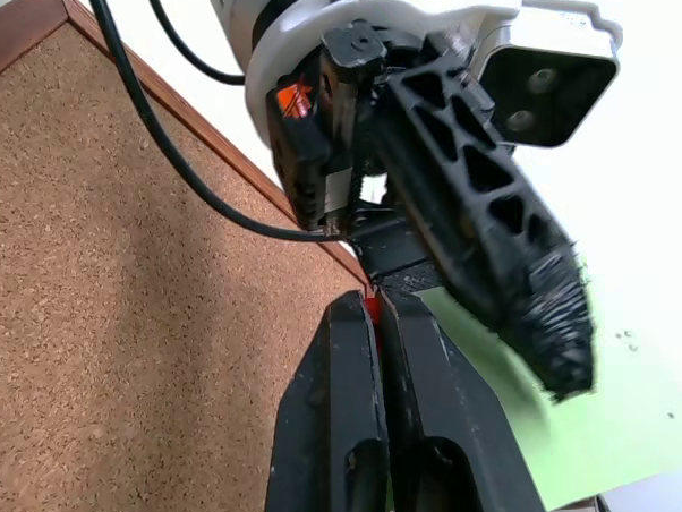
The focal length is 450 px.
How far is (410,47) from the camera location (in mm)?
113

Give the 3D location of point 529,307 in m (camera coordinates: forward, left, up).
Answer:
(0.085, -0.035, -0.010)

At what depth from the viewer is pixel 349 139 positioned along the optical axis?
0.367 ft

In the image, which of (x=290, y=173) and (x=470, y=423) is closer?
(x=470, y=423)

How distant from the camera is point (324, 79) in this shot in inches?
4.31

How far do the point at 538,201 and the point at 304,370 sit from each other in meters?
0.055

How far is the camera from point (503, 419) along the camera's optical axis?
6.5 centimetres

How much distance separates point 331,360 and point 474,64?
9.9cm

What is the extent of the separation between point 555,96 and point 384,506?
119 millimetres

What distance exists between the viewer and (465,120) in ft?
0.325

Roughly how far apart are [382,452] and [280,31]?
0.105m

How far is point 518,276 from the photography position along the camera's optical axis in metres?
0.084

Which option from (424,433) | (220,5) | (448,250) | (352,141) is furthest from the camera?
(220,5)

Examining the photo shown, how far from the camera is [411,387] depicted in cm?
6.7

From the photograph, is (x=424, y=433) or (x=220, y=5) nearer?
(x=424, y=433)

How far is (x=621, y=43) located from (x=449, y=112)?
6.6cm

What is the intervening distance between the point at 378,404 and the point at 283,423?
0.046 feet

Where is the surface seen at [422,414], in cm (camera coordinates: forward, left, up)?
(6.3, -1.1, -2.2)

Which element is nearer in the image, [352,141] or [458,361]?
[458,361]

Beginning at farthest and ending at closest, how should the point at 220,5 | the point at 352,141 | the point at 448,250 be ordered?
the point at 220,5
the point at 352,141
the point at 448,250

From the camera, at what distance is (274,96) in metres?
0.121

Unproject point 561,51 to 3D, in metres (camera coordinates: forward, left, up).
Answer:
(0.118, -0.058, 0.054)

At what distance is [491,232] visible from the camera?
0.084m
